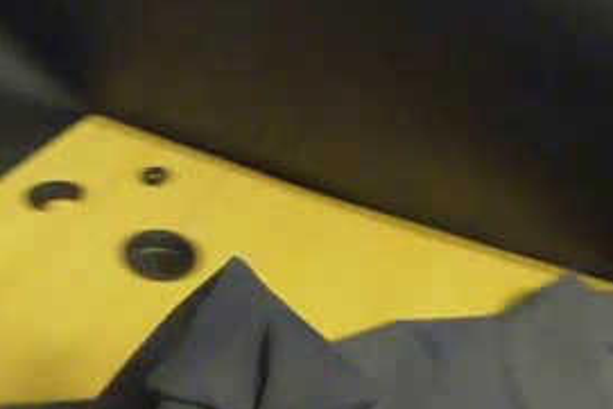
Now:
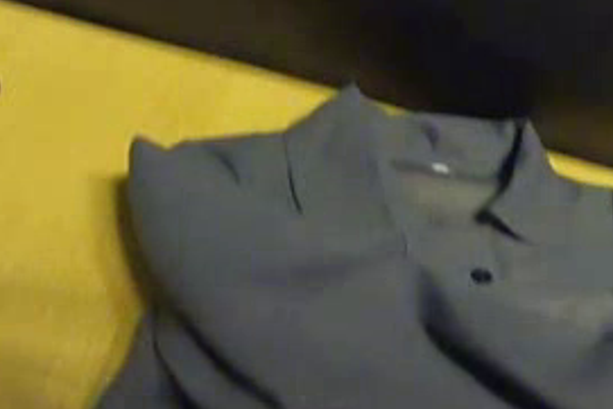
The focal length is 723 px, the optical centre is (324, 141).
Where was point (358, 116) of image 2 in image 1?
[575, 299]
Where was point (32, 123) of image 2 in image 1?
hidden
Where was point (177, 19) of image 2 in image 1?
[391, 184]
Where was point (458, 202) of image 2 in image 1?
out of view
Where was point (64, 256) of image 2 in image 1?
out of view
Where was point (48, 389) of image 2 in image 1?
out of view
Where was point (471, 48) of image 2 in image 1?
out of view
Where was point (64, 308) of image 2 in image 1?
out of view
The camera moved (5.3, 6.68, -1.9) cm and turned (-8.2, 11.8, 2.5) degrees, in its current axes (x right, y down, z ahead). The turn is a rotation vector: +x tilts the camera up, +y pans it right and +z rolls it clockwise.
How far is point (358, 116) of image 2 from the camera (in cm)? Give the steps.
Match in image 1: (575, 299)
Lens distortion: too large to triangulate
Depth by eye ≈ 51.7 cm
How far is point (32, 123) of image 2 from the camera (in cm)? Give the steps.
Match in image 1: hidden, so can't triangulate
Depth by eye ≈ 45.6 cm
